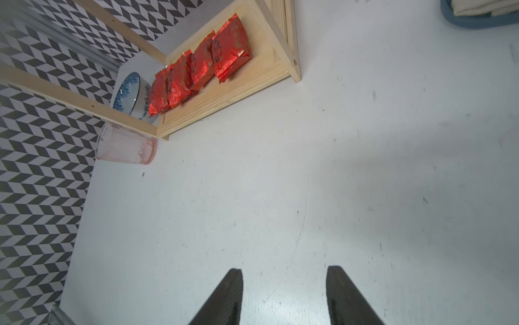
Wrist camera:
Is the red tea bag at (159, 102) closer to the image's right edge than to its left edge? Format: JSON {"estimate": "no"}
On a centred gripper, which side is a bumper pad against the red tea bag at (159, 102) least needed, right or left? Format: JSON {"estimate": "right"}
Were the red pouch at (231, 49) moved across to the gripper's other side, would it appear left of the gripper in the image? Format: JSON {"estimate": "no"}
